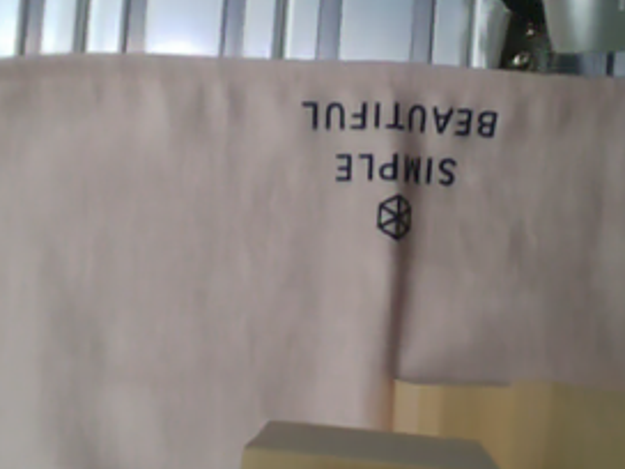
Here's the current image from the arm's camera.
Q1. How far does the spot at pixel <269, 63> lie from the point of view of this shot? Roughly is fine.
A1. 43 centimeters

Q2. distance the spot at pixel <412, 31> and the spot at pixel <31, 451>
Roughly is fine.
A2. 23 centimeters

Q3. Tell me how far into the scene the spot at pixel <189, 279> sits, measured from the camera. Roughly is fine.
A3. 42 centimeters

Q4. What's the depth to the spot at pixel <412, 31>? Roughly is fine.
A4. 44 centimeters

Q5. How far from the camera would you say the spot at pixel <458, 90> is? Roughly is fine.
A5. 43 centimeters

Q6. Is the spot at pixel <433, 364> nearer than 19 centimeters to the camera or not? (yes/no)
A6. no

